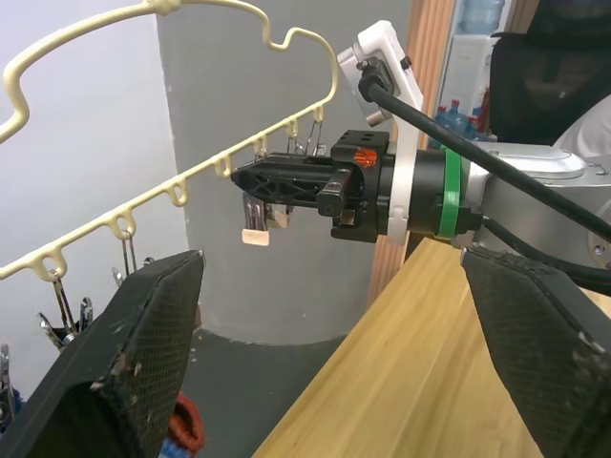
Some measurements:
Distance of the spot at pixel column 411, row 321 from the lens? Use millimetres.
450 millimetres.
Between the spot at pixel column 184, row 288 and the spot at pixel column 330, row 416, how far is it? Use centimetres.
30.5 centimetres.
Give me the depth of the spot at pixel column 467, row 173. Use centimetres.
19.5 centimetres.
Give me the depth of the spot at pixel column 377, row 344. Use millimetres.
415 millimetres.
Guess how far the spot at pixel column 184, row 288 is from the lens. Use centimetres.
8.7 centimetres.
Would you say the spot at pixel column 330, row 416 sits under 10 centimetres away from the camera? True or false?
False.
